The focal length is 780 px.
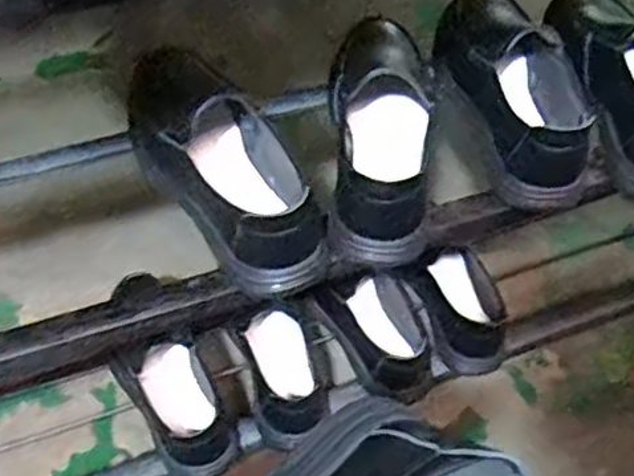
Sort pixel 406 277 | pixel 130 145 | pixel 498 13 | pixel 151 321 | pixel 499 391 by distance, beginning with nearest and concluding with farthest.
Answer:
pixel 151 321
pixel 130 145
pixel 498 13
pixel 406 277
pixel 499 391

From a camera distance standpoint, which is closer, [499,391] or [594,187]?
[594,187]

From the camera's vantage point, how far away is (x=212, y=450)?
2.607ft

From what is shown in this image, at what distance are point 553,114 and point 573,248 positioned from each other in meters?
0.472

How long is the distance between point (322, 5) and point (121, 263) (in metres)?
0.625

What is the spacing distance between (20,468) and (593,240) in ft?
2.784

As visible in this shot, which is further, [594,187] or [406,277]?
[406,277]

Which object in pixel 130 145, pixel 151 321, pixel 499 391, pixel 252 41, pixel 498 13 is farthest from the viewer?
pixel 252 41

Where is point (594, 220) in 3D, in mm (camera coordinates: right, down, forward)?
(423, -26, 1169)

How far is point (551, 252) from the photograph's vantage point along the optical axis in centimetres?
114.6

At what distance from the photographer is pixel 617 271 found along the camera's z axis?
114.9 centimetres

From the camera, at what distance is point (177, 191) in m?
0.638

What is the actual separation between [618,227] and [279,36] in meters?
0.697

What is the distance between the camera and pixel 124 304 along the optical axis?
1.959ft

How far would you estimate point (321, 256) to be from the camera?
0.626m

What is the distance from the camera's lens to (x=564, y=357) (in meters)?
1.048

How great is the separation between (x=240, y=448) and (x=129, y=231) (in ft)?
1.280

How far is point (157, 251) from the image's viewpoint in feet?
3.604

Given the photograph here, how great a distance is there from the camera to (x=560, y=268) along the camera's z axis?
114.0 centimetres

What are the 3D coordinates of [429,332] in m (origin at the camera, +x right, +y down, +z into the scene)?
(0.132, 0.111, 0.909)

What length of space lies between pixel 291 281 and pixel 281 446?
296mm

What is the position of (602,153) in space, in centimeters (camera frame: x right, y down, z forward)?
(26.4, -7.8, 70.9)
